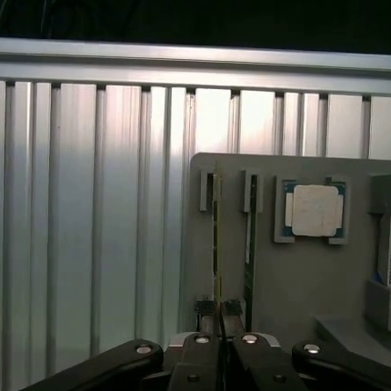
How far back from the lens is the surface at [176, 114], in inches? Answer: 12.6 inches
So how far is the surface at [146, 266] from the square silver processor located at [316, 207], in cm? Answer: 15.6 centimetres
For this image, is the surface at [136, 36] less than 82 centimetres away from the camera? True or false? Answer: false
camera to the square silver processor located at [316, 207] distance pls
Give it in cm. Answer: 30.0 centimetres
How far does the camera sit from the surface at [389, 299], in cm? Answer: 27.8 centimetres
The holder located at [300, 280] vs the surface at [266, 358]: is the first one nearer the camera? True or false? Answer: false
